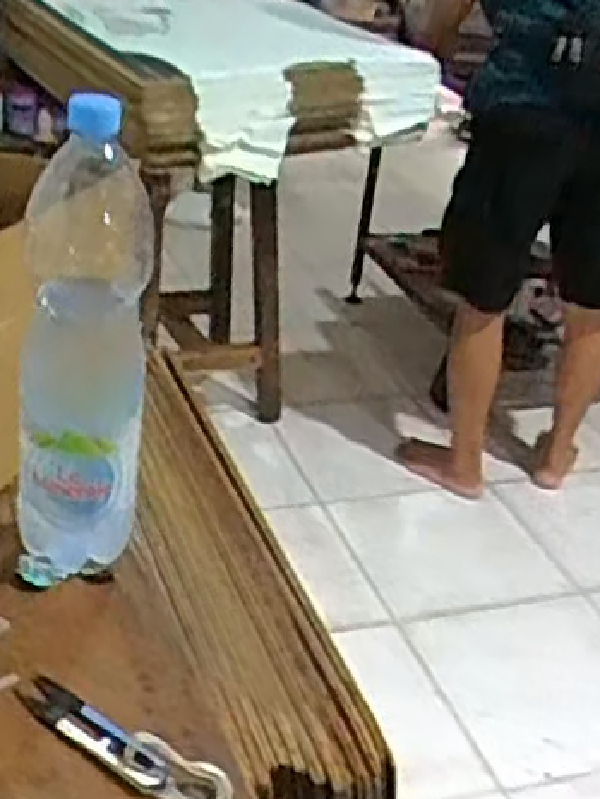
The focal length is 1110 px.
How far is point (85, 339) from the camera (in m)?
0.733
